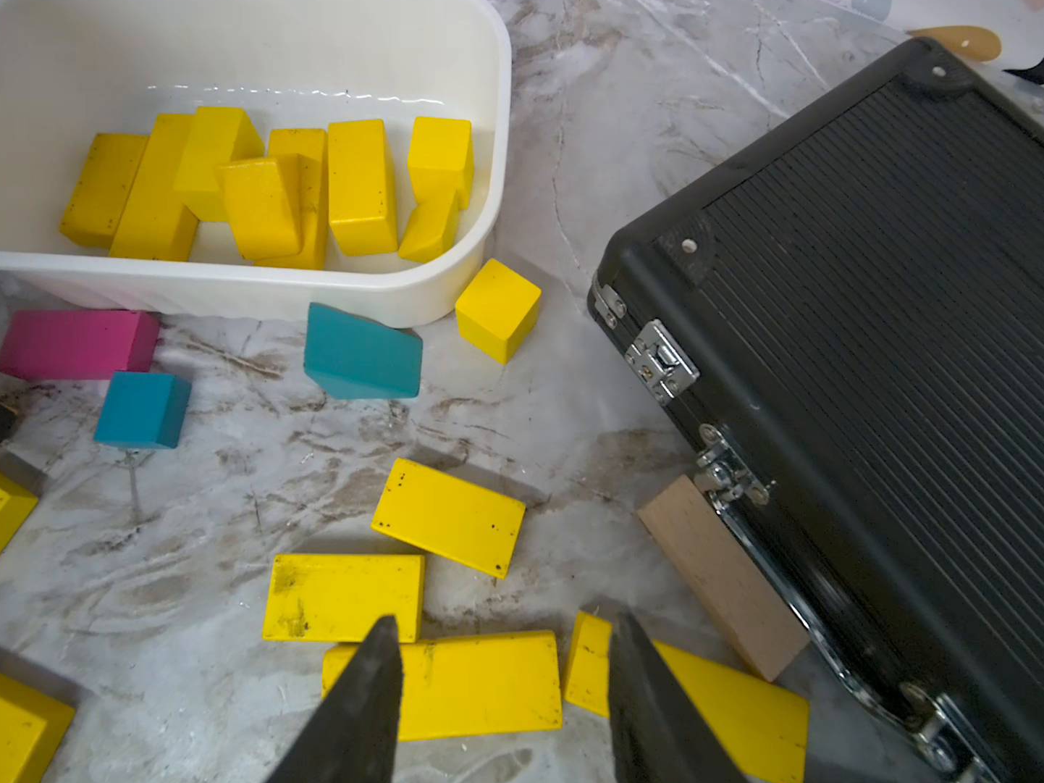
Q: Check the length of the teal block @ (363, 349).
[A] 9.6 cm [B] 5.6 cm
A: [B]
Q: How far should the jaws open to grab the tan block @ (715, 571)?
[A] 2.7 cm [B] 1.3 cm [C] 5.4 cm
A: [A]
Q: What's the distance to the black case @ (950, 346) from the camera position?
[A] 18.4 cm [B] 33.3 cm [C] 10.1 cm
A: [A]
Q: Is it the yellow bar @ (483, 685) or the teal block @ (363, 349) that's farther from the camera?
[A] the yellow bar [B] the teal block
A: [B]
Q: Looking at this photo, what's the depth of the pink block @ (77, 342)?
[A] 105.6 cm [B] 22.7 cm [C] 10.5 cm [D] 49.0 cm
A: [B]
